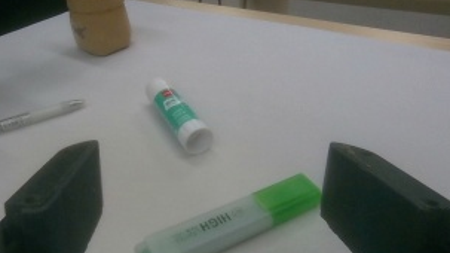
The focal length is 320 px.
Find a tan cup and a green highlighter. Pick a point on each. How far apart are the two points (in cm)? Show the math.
Tan cup: at (98, 17), depth ≈ 40.3 cm
Green highlighter: at (227, 225), depth ≈ 18.9 cm
Gap across the image ≈ 24.1 cm
Depth gap = 40.3 − 18.9 = 21.4 cm
Distance = √(gap across the image² + depth gap²) = √(24.1² + 21.4²) = 32.2 cm
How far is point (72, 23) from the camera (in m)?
0.424
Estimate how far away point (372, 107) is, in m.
0.295
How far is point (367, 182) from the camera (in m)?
0.075
